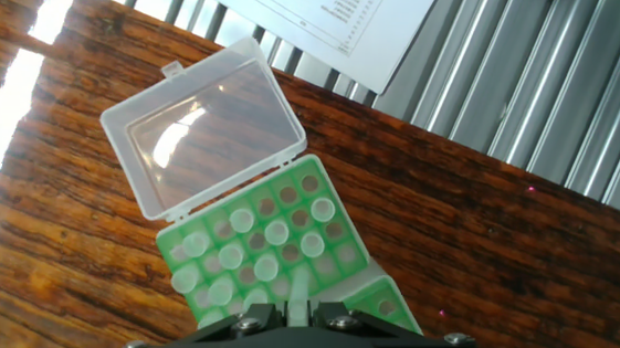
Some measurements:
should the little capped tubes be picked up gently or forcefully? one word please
gently
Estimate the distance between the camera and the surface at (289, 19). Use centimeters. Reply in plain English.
45.9 cm or so.
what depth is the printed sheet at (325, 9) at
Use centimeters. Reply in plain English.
45.8 cm.
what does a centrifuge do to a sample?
it spins it fast so the denser parts separate from the lighter ones.
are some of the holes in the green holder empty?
yes, several of the holes have nothing in them.
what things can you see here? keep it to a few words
green tube rack, clear lid, small tubes, paper, wooden surface
